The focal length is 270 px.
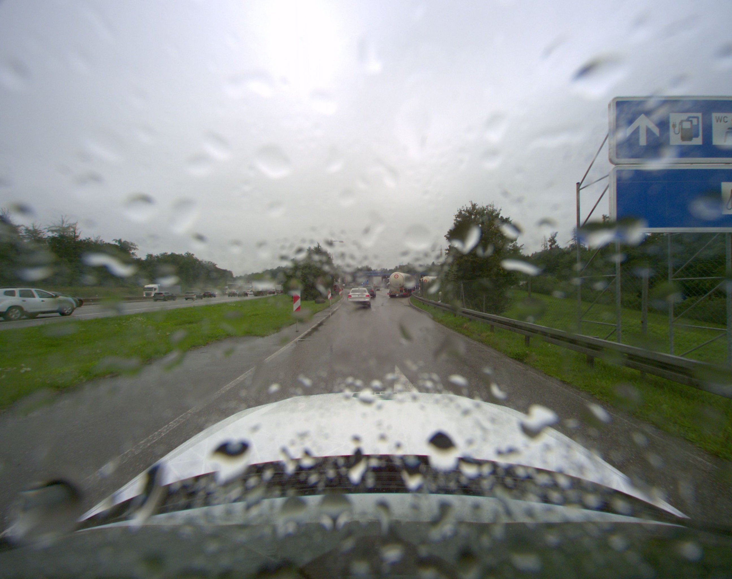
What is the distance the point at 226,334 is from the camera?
28.5ft

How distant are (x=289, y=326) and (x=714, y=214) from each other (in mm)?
10767

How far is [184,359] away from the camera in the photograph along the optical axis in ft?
22.3

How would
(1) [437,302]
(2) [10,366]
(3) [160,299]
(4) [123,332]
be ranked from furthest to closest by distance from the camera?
(3) [160,299]
(1) [437,302]
(4) [123,332]
(2) [10,366]

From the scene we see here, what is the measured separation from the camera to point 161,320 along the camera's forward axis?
13838 mm

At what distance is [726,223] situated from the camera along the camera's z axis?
5193mm

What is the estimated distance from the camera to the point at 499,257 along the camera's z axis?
80.1 ft

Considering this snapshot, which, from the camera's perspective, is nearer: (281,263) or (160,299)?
(281,263)

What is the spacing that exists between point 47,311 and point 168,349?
14.4 meters

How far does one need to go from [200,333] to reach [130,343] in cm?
178

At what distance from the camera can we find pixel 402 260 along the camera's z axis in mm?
35159

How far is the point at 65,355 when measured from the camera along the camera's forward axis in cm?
681

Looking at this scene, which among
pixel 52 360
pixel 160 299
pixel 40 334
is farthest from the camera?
pixel 160 299

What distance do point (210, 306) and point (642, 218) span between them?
2631cm

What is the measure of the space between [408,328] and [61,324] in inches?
520

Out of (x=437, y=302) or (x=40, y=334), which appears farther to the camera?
(x=437, y=302)

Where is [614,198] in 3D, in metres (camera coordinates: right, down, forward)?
(4.65, -1.68, 5.23)

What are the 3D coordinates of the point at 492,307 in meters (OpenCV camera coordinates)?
(11.15, 1.74, 25.20)

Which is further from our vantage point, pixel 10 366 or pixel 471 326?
pixel 471 326

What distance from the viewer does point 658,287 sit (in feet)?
187

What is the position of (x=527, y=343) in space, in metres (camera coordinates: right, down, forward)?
(3.89, 1.38, 6.83)

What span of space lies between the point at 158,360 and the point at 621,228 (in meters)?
9.94

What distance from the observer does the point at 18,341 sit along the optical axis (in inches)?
303
